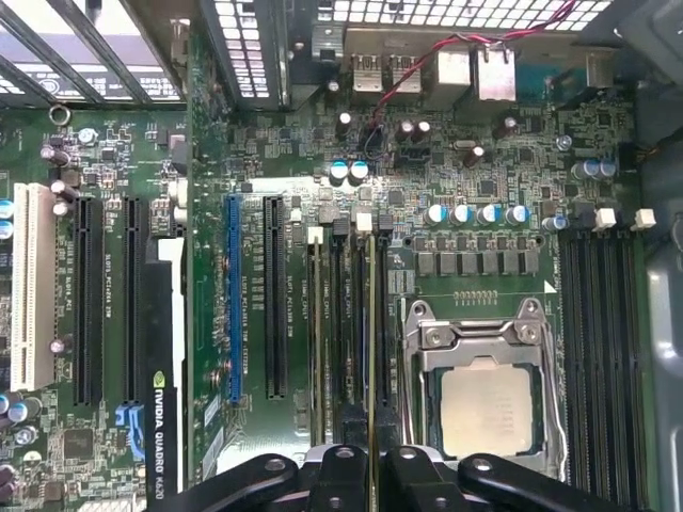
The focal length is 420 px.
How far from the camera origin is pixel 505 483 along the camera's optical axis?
10.1 cm

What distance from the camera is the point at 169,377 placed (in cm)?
12.3

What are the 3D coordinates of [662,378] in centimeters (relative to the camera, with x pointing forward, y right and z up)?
(20.6, 15.9, -5.7)

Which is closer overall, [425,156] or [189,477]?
[189,477]

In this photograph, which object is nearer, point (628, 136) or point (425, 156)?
point (425, 156)

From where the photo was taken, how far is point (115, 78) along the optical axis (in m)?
0.168

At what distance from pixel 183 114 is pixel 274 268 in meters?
0.085

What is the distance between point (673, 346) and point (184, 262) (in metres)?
0.227

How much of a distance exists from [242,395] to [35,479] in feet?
0.310

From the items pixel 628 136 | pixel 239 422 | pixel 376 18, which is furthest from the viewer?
pixel 628 136

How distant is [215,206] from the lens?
15.3 centimetres

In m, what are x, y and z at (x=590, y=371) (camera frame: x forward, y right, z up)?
(0.204, 0.122, -0.053)

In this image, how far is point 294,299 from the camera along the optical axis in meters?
0.196

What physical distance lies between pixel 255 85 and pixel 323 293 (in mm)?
95

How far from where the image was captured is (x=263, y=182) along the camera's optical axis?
19.8cm

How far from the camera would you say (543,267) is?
0.682ft

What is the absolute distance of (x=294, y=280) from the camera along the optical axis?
0.196 meters

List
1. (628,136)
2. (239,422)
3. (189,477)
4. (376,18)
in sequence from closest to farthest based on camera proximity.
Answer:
(189,477) < (376,18) < (239,422) < (628,136)

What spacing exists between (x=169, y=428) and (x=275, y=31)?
12.9 centimetres

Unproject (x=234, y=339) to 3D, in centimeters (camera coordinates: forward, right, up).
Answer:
(18.3, -4.6, -3.4)

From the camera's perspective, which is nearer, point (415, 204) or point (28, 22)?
point (28, 22)

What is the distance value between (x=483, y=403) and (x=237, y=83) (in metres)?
0.177

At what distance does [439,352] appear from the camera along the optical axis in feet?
0.638
